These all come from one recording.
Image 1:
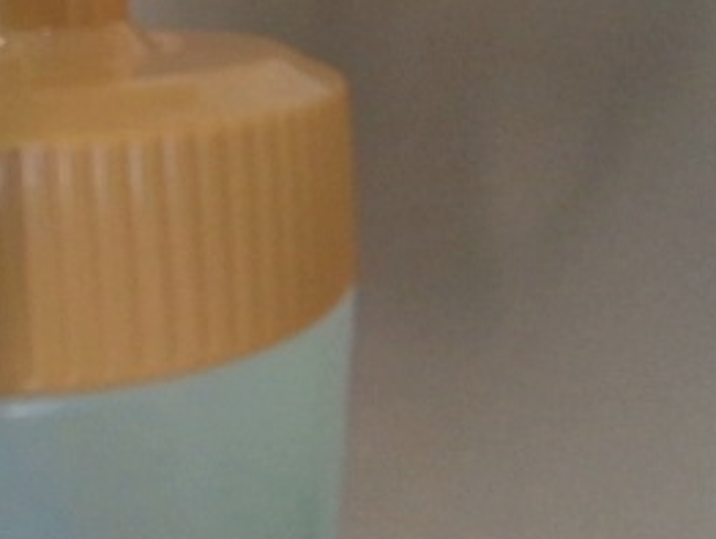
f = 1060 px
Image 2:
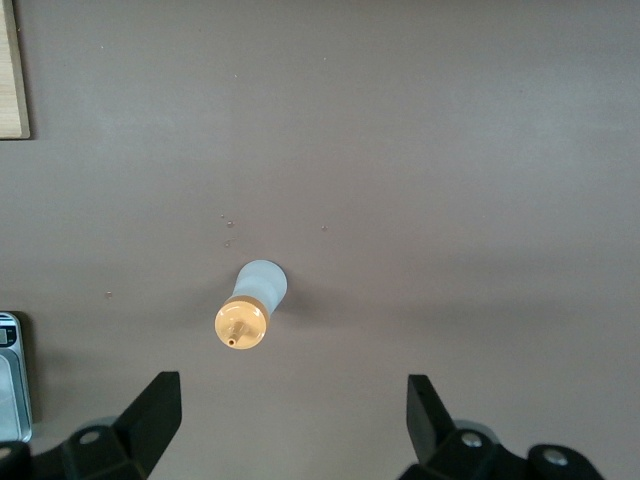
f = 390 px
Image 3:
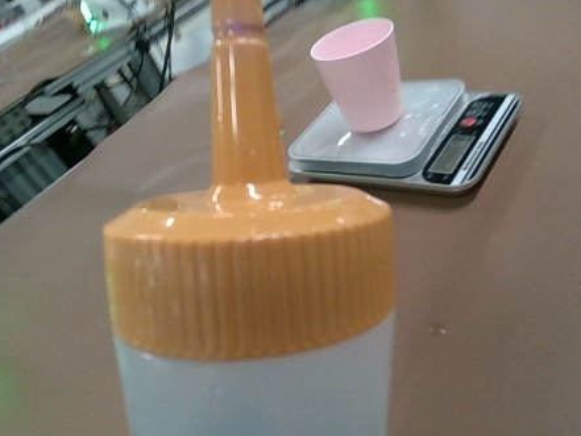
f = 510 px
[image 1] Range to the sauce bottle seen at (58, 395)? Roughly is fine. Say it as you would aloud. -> seven centimetres
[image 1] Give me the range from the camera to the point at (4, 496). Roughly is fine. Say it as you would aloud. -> seven centimetres
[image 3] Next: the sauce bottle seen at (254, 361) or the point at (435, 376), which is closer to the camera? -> the sauce bottle seen at (254, 361)
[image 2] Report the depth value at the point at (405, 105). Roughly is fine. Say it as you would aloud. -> fifty-one centimetres
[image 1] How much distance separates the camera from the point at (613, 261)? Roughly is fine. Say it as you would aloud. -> thirty-three centimetres
